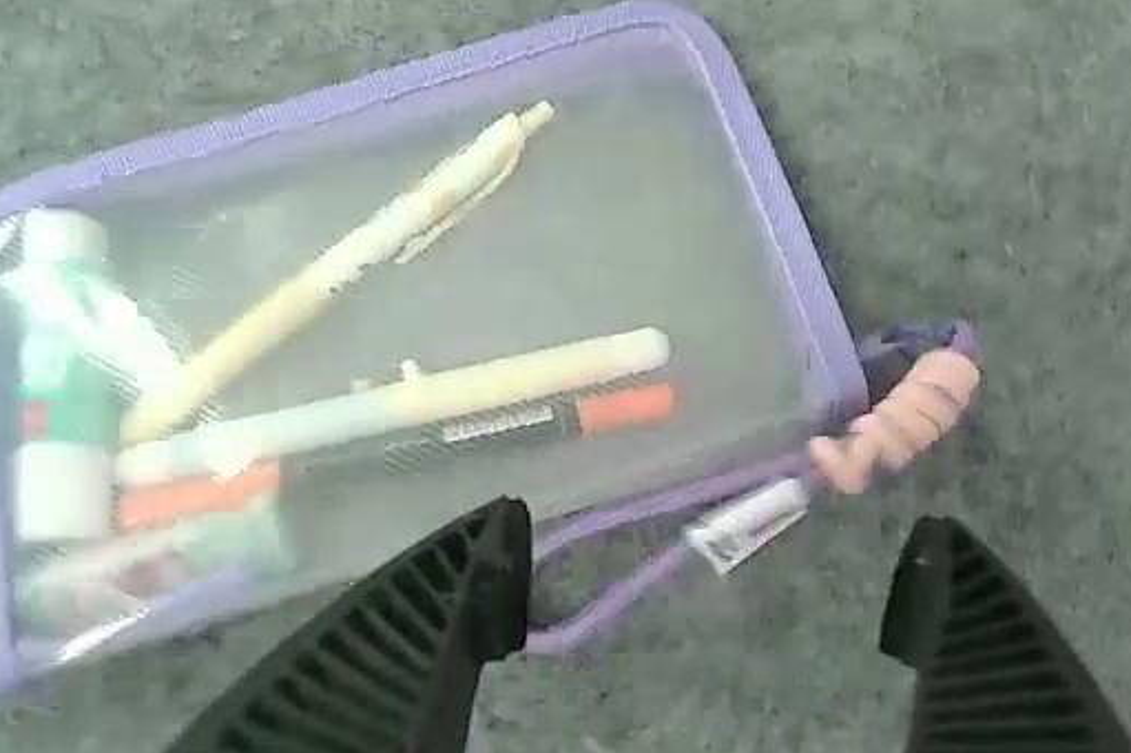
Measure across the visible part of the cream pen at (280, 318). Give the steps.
Actual size ≈ 14.2 cm
Edge pixels: (121, 439), (552, 114)
Size in the image = √((552 - 121)² + (439 - 114)²) = 540 px
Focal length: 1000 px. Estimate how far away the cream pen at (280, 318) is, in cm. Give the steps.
Depth = focal length · actual size / size in the image = 1000 · 14.2 / 540 = 26.3 cm
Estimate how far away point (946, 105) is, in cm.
28.7
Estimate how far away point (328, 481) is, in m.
0.257
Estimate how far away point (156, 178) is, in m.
0.272
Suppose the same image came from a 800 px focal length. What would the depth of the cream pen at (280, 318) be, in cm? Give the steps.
Depth = focal length · actual size / size in the image = 800 · 14.2 / 540 = 21.0 cm
